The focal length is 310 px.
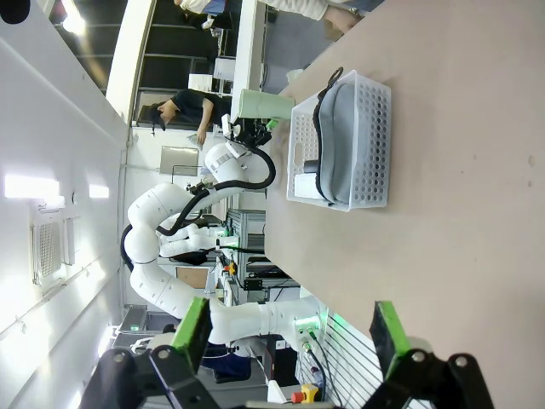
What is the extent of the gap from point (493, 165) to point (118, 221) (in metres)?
5.74

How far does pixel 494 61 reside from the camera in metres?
0.25

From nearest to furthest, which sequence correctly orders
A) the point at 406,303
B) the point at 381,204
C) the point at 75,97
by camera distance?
the point at 406,303 < the point at 381,204 < the point at 75,97

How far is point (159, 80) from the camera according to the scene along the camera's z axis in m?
5.40

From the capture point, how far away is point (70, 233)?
2890 millimetres

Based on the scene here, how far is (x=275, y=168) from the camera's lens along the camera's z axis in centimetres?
102.8

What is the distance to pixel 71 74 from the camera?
8.021 ft

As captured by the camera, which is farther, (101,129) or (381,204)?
(101,129)

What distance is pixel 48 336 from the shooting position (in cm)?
215.2

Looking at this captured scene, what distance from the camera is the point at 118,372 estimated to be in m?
0.09

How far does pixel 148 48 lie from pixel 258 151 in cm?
572.6

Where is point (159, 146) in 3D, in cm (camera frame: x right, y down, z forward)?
(-211.3, -118.1, 537.4)

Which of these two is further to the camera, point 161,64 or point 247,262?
point 161,64

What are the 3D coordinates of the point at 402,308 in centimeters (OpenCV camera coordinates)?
(18.7, 14.1, 40.3)

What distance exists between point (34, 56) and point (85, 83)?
1245 mm

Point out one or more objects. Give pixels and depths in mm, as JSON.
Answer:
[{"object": "cup", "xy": [260, 104], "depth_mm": 845}, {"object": "basket", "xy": [375, 136], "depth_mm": 439}]

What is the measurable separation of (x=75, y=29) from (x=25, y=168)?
2.79 m

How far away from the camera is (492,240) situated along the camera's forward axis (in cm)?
26.4
